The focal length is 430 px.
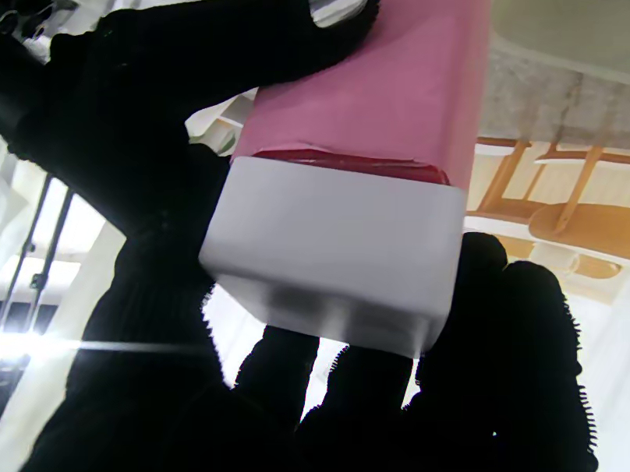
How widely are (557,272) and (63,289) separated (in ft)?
3.851

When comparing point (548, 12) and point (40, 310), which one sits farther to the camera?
point (40, 310)

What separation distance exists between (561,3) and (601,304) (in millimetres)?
262

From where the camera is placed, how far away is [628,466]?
308 mm

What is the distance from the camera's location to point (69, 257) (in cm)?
116.0

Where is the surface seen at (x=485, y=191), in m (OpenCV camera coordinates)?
(0.224, -0.057, 0.555)

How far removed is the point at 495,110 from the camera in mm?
493

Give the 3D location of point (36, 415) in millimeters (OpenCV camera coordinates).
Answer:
(-647, 418, 981)

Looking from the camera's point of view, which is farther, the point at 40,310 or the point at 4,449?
the point at 40,310

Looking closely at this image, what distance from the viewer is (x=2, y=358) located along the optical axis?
4.145 feet

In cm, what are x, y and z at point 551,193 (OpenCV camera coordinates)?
(27.3, -4.9, 48.5)

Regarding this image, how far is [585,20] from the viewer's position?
26.8 centimetres

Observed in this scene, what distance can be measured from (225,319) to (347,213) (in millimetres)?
733

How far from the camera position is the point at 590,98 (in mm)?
389

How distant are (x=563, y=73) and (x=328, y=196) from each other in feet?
1.259

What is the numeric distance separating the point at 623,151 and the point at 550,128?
77mm

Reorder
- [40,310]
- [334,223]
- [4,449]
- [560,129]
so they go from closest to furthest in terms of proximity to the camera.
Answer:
[334,223] < [560,129] < [4,449] < [40,310]

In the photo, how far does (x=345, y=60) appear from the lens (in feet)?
0.317

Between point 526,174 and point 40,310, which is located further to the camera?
point 40,310

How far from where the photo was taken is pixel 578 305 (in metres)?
0.395

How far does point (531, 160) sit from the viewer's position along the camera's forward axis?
53.1cm

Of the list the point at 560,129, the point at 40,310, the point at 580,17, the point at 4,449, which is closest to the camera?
the point at 580,17

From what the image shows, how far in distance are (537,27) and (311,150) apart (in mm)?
260
